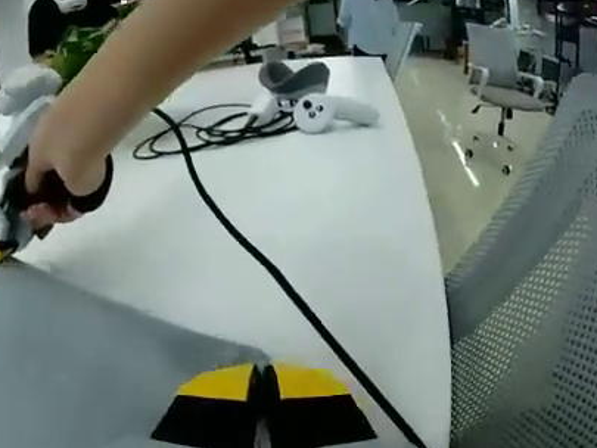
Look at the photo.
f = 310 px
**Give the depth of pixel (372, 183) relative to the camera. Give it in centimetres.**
approx. 33.3 centimetres

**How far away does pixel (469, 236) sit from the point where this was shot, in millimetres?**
approx. 1482 millimetres

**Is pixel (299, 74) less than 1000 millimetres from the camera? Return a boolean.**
true

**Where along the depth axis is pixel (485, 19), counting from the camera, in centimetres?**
approx. 458.3 centimetres

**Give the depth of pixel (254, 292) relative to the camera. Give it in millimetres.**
approx. 219 millimetres

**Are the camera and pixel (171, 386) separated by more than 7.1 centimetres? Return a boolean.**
true

